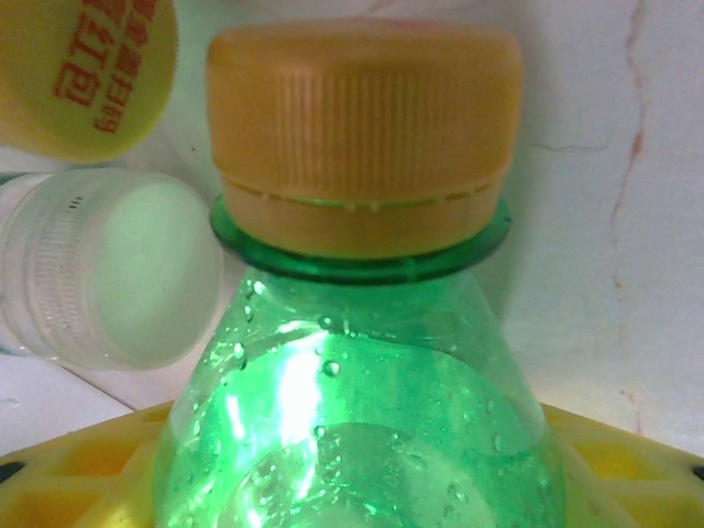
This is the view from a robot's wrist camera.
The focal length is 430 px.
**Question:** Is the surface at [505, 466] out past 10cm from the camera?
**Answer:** no

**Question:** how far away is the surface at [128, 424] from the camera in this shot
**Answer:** around 7.7cm

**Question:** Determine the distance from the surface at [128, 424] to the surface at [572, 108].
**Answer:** around 8.9cm

